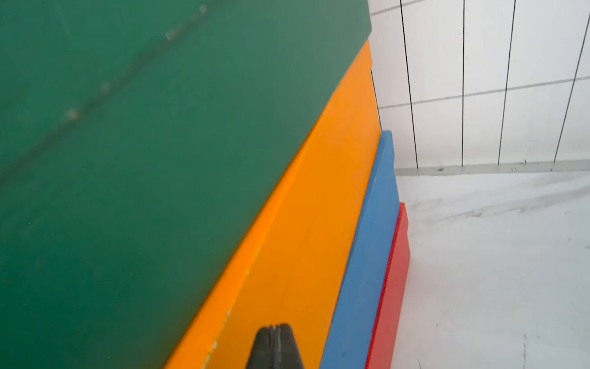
Pixel (481,148) is at a depth of 564 mm.
Measured from the camera, pixel (481,31) is 442 mm away.
The scene depth at pixel (312,208) is 186 mm.
Of pixel (584,94) and pixel (29,40), the more distant from the viewpoint is pixel (584,94).
Given pixel (490,17) and pixel (9,11), the farther one from the lens is pixel (490,17).
Between pixel (490,17) and pixel (584,94), the distance is 177 mm.
